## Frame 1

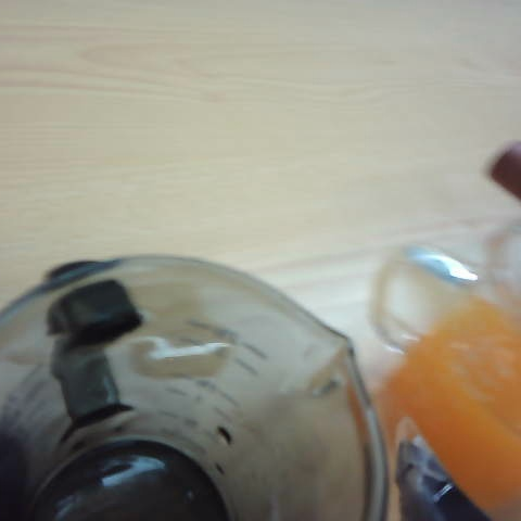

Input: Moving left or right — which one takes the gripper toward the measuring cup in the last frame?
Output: Left
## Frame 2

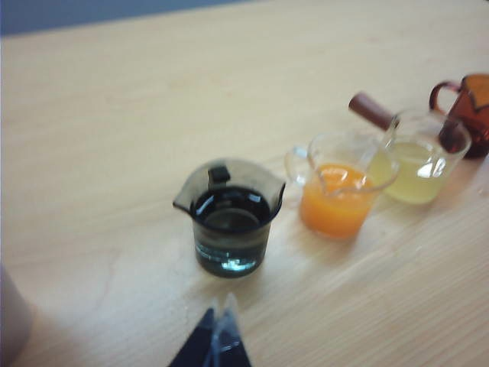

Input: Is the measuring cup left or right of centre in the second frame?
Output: Right
